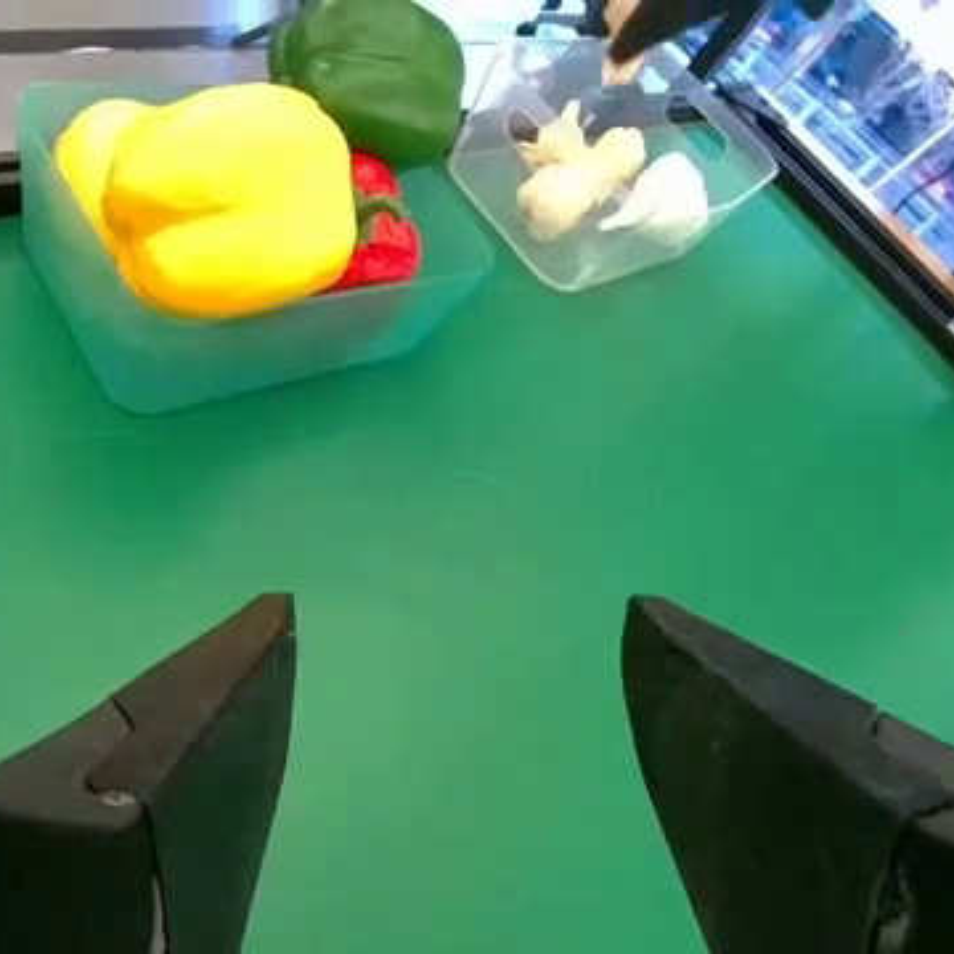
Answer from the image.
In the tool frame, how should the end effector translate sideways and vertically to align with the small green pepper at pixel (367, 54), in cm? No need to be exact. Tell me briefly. Shift 1 centimetre to the left and 10 centimetres up.
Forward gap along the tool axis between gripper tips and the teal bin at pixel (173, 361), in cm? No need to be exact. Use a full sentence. Ignoring sideways offset, the teal bin at pixel (173, 361) is ahead of the fingertips along the approach axis by 22 centimetres.
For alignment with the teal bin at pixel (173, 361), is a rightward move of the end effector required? no
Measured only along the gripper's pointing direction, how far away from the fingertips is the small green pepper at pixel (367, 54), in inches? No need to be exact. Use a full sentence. Counting only the direction the gripper points, the small green pepper at pixel (367, 54) is ahead of the jaw tips by 12 inches.
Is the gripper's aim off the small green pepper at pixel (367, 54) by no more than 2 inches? no
